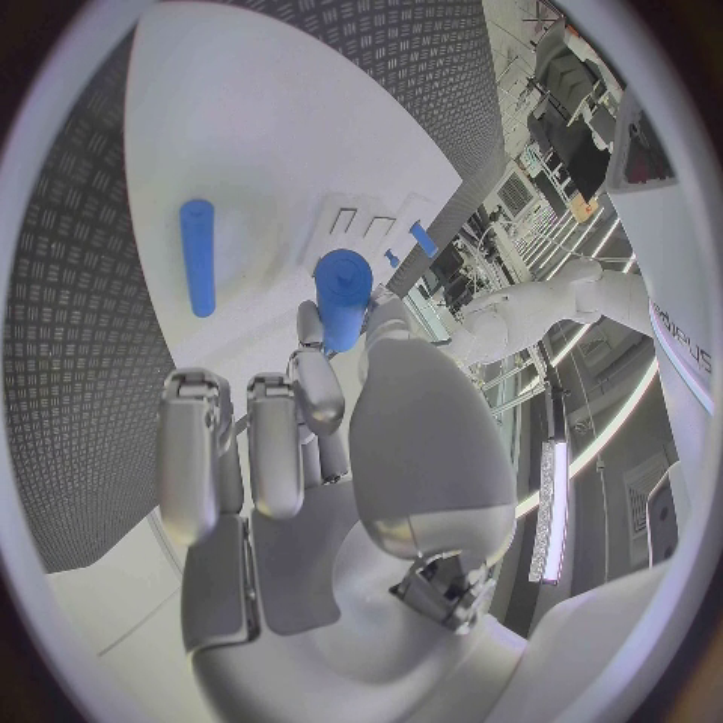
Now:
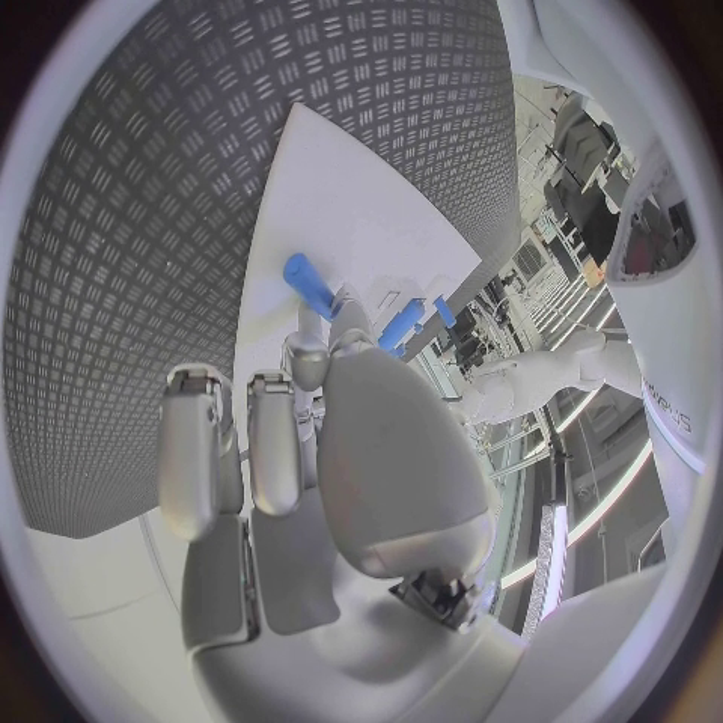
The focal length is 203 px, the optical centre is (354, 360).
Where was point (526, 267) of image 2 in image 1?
[512, 202]
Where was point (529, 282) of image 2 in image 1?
[516, 217]
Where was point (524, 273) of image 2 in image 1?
[511, 208]
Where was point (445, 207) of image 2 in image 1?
[406, 96]
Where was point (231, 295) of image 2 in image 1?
[130, 251]
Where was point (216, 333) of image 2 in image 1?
[130, 303]
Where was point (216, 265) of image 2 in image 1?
[100, 220]
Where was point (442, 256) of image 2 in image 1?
[413, 167]
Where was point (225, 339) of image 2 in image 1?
[144, 308]
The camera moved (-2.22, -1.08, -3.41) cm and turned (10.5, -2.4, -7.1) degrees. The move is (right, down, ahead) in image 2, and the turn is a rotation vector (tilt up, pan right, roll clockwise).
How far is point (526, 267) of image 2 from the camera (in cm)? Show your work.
In image 1: (512, 202)
Lens distortion: too large to triangulate
Estimated depth ≈ 180.3 cm
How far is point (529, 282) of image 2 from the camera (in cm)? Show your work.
In image 1: (516, 217)
Lens distortion: too large to triangulate
Estimated depth ≈ 185.7 cm
